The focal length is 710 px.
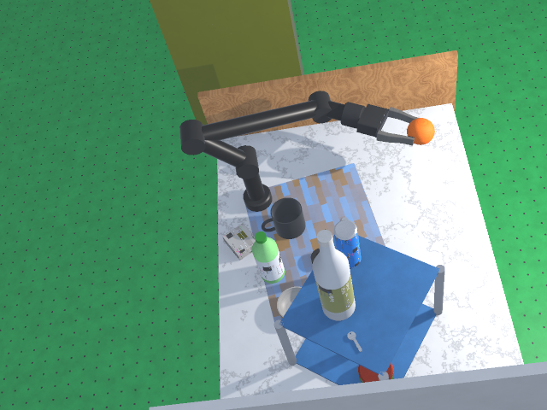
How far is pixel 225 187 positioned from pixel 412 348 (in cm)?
75.1

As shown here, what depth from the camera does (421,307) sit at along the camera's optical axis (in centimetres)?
181.4

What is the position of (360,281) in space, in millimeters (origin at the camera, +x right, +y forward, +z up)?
(202, 1642, -178)

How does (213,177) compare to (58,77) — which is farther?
(58,77)

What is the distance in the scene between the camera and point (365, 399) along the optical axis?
121.6 cm

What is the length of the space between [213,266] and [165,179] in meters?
0.535

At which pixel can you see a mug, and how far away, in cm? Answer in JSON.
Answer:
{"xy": [286, 219], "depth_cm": 204.1}

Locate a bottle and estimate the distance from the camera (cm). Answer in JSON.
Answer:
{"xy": [267, 258], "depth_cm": 182.5}

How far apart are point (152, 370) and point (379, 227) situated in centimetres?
117.8

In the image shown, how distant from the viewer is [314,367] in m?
1.770

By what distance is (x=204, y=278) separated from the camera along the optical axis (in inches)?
113.27

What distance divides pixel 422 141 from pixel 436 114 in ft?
0.973

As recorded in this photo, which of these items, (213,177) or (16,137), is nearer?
(213,177)

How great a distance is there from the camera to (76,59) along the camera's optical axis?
378.9 centimetres

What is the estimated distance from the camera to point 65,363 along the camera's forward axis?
9.064 feet

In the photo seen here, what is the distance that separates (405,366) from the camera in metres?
1.733

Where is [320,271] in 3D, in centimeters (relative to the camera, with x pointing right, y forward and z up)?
(9.5, 144.1, -13.5)

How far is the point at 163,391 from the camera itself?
262.7 cm

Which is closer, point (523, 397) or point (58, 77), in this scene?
point (523, 397)
